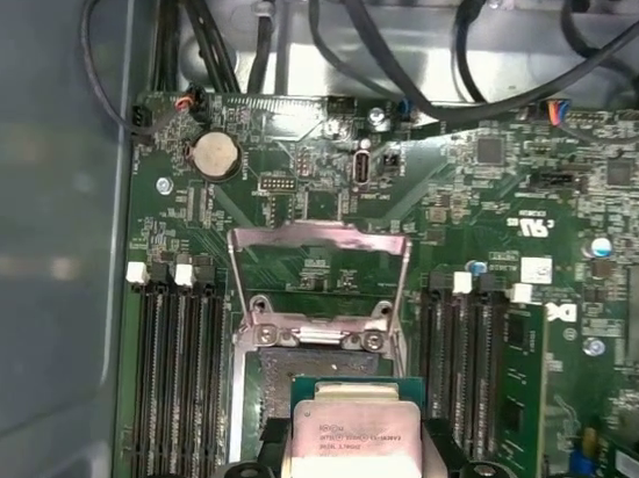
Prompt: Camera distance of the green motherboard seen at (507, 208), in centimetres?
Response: 20.4 cm.

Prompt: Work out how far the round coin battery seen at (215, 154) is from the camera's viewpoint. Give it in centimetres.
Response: 20.6 cm.

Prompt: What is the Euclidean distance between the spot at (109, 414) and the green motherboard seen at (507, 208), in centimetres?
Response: 19.9 cm.

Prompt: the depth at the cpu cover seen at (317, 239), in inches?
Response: 8.1 in.

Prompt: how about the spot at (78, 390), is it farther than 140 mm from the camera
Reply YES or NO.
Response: YES.

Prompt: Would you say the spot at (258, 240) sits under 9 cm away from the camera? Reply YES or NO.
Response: NO.

